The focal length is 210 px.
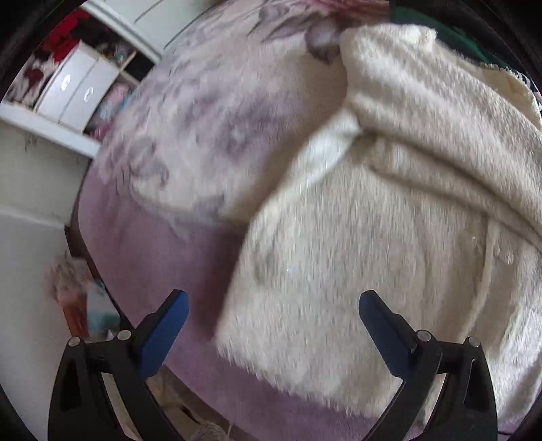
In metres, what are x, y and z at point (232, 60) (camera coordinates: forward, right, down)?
(0.283, -0.072, -0.316)

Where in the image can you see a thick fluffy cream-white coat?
[355,254]

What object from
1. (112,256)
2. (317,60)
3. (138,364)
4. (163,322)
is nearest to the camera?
(138,364)

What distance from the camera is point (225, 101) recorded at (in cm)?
25.7

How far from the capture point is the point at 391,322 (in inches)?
2.87

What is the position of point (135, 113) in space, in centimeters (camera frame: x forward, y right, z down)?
(38.0, -34.6, -30.1)

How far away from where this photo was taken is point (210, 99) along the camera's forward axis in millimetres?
272

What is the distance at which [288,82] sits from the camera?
226 millimetres

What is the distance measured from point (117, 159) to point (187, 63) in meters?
0.282

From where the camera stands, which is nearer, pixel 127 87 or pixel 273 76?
pixel 273 76

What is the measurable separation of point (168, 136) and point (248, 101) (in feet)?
0.501

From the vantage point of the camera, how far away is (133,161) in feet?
1.066

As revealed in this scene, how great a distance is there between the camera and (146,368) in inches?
2.13

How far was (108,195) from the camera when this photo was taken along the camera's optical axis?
34.7 cm

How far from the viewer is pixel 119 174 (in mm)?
340

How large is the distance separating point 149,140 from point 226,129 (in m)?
0.189

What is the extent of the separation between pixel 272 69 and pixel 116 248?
1.288 feet

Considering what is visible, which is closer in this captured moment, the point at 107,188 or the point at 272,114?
the point at 272,114
